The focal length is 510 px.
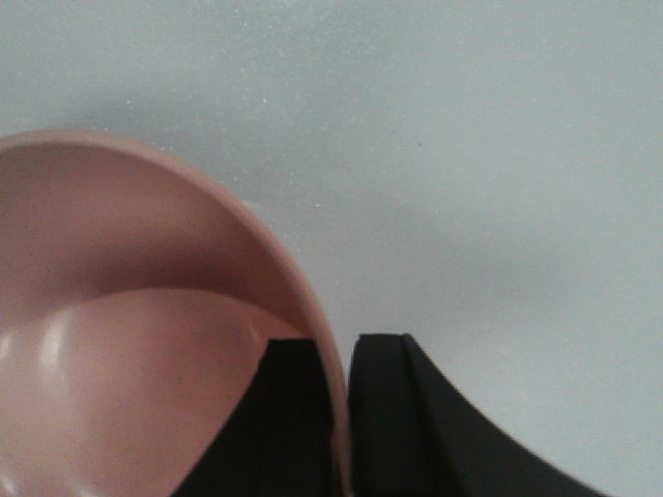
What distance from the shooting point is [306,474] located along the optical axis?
0.232 ft

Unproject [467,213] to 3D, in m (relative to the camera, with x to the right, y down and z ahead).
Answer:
(0.047, -0.008, 0.173)

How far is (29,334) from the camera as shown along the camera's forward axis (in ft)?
0.490

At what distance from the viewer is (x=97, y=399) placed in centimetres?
15.2

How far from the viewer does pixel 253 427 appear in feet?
0.262

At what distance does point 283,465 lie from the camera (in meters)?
0.072

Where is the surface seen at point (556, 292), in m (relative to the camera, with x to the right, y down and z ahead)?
(0.076, 0.019, 0.171)

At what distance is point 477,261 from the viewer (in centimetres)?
17.2

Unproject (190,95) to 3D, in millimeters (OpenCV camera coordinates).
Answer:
(-47, -48, 173)

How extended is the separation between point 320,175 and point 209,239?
50mm

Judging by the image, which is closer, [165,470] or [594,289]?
[165,470]

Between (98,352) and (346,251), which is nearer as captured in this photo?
(98,352)

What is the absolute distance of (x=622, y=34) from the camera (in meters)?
0.174

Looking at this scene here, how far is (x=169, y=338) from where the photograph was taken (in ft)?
0.502

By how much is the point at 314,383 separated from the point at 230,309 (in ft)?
0.224

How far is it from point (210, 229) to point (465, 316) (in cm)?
8.9

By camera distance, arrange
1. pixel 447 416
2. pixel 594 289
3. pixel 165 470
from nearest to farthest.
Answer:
pixel 447 416, pixel 165 470, pixel 594 289

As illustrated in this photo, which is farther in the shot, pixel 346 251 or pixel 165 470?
pixel 346 251

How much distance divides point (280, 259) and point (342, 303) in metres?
0.026

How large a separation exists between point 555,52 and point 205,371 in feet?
0.510

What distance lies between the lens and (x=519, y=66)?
0.576 ft

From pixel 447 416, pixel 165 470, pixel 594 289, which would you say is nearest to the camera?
pixel 447 416

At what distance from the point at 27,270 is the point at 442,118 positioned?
0.135 meters
